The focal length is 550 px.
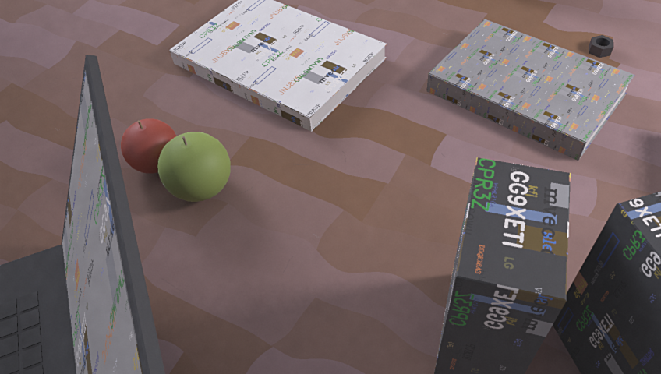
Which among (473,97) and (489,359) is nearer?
(489,359)

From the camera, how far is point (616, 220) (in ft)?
1.148

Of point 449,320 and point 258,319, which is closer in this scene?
point 449,320

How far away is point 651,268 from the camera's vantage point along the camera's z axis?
1.080ft

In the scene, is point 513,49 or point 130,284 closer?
point 130,284

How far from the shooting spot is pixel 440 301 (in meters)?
0.496

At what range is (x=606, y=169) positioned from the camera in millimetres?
579

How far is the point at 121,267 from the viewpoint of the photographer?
0.305m

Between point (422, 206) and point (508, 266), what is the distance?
0.770ft

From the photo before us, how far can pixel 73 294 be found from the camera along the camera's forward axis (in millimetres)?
469

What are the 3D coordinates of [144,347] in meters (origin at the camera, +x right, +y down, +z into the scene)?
(-0.090, 0.077, 0.266)

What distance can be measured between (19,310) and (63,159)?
19.9 cm

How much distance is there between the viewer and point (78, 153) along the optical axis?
0.446m

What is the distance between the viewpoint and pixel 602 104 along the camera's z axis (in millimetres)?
600

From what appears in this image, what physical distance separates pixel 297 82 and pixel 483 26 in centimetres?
24.9

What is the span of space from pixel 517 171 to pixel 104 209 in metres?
0.271

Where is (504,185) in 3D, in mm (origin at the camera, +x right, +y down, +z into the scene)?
(116, -1, 368)
